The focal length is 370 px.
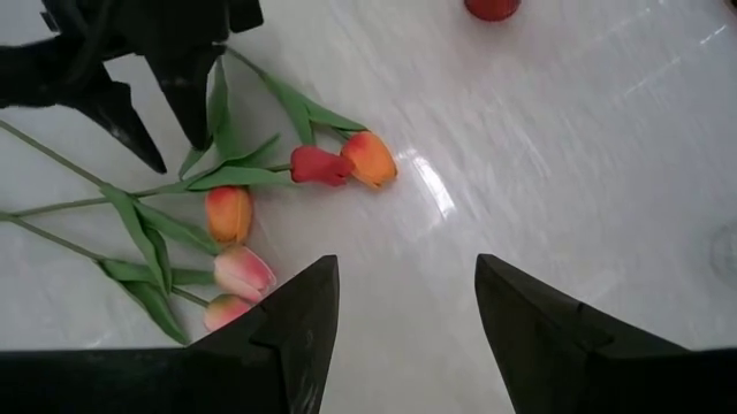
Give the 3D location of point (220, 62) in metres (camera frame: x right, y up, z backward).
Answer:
(-0.141, 0.132, -0.340)

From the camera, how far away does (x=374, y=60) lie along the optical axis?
330mm

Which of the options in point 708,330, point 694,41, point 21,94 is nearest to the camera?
point 21,94

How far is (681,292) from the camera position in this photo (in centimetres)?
27.8

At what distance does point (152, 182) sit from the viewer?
1.066 feet

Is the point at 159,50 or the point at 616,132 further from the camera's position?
the point at 616,132

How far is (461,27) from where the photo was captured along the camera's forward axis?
33.0 cm

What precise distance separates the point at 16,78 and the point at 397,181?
237 millimetres

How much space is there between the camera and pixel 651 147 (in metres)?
0.30

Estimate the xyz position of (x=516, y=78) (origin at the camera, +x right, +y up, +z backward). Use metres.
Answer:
(0.122, 0.109, -0.318)

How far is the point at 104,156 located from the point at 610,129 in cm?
44.1

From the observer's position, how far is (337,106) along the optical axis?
0.33 meters

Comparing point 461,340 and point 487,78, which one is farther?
point 487,78

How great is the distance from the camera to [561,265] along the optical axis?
28.8cm

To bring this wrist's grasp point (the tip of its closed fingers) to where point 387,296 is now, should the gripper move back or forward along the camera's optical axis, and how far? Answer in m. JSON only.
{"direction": "forward", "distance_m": 0.185}

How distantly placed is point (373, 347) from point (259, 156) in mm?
182

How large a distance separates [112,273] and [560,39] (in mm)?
433

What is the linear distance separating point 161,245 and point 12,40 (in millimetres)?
276

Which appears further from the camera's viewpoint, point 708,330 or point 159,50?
point 708,330

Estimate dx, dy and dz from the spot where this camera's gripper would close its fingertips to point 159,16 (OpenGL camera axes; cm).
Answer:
(-12.1, 11.7, -8.1)

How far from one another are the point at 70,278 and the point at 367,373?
26.6 cm

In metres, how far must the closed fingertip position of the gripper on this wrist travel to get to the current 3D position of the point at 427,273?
0.19

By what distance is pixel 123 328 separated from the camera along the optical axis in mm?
305

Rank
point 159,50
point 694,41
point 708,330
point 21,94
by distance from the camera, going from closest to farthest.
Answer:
1. point 21,94
2. point 159,50
3. point 708,330
4. point 694,41

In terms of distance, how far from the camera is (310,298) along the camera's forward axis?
0.07 m

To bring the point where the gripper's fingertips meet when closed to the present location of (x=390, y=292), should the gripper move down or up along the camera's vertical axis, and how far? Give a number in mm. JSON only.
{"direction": "down", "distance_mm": 50}

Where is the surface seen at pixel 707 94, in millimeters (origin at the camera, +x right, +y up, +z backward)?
(275, 92, -303)
